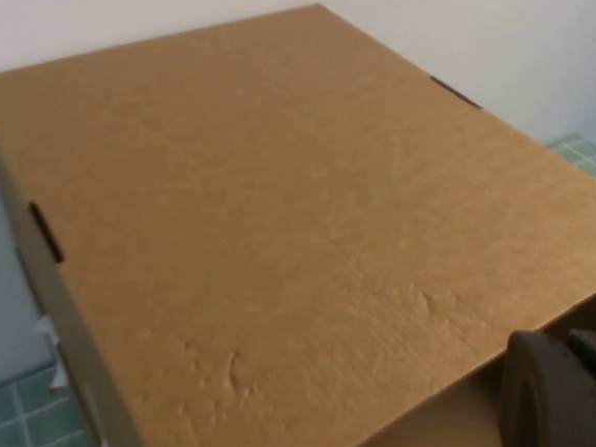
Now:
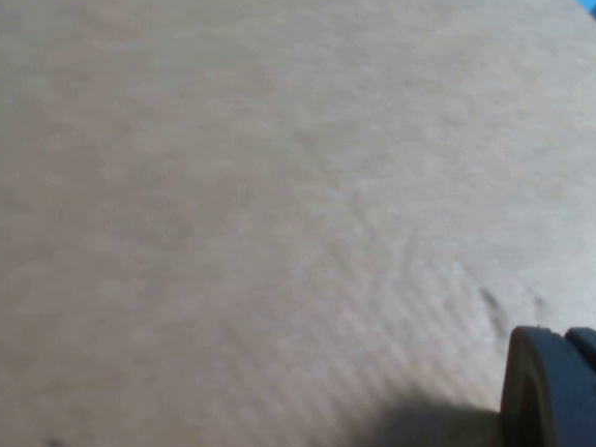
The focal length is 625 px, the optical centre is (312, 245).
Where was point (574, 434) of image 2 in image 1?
on the gripper
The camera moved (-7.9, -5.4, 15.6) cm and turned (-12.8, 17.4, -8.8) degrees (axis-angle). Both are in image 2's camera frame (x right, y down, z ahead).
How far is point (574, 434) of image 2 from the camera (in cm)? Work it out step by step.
Match in image 1: it moves with the camera, so can't triangulate
Depth by eye: about 8.0 cm
